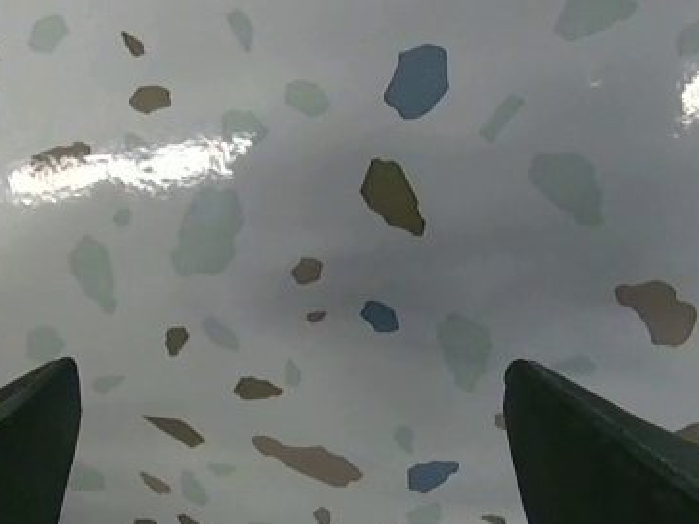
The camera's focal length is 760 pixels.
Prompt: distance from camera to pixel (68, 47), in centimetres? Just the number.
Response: 16.8

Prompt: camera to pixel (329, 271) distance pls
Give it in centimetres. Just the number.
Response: 18.1

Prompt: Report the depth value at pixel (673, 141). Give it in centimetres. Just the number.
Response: 15.2

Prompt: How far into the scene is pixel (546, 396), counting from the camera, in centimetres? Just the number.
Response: 12.8

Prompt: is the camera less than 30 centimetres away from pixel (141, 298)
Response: yes

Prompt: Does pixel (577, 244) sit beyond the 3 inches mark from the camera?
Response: yes

